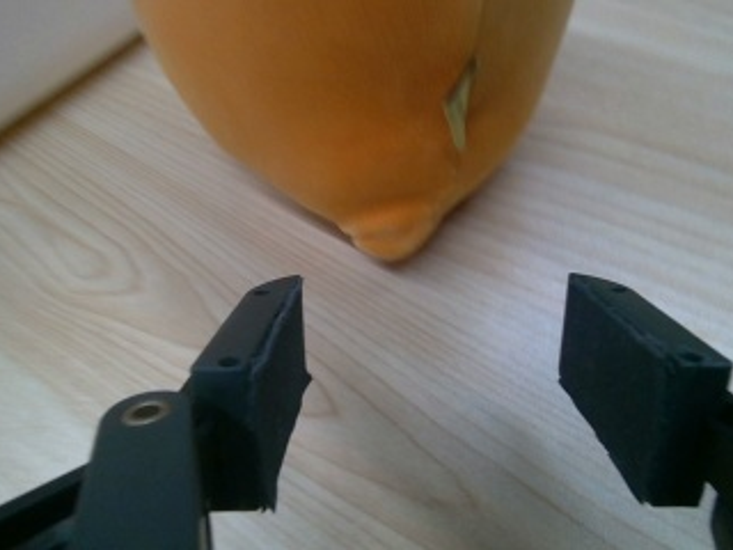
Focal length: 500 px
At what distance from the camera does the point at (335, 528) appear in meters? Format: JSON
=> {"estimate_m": 0.120}
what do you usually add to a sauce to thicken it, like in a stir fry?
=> cornstarch mixed with water
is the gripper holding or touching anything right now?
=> no, its jaws are open and there's nothing between them.
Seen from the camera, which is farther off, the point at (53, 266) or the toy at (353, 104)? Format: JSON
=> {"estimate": "point at (53, 266)"}
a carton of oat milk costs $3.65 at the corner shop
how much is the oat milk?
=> $3.65
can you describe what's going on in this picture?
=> a soft-looking orange object with a small rounded nub sits on a pale wood-grain surface, with a little greenish-yellow tag or piece showing on its side. two black gripper jaws are spread open in front of it. there's also a bit of something pale in the top left corner.
